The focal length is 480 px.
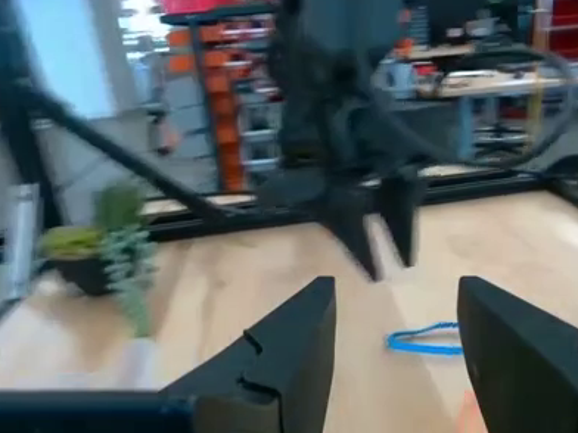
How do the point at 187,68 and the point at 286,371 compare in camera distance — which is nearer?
the point at 286,371

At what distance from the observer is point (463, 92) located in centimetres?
210.4

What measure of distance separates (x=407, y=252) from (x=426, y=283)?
12.5 cm

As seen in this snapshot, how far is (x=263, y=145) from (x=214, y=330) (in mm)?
1773

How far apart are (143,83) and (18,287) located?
4.804 metres

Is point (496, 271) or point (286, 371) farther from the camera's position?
point (496, 271)

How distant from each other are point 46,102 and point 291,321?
2.091 feet

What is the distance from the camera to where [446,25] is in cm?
360.7

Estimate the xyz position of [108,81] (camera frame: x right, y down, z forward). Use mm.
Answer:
(-1762, -1336, 4954)

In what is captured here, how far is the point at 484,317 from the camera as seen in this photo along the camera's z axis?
85 mm

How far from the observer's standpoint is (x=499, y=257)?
0.521m

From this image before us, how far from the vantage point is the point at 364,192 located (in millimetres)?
353

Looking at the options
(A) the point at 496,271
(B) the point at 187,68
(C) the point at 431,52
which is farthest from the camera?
(C) the point at 431,52

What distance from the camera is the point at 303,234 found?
2.143 ft

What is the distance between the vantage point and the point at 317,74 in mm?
344

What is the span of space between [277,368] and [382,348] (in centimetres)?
36.4

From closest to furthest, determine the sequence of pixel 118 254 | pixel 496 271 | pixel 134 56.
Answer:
pixel 496 271 < pixel 118 254 < pixel 134 56

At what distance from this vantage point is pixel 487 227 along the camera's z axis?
0.593m

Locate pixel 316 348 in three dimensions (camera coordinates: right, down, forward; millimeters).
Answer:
(5, 22, 78)

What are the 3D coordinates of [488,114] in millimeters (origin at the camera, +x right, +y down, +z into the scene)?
(1537, -789, 3502)

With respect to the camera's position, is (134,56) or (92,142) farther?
(134,56)

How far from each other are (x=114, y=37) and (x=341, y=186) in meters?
5.107

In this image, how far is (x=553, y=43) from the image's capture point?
356.0 centimetres
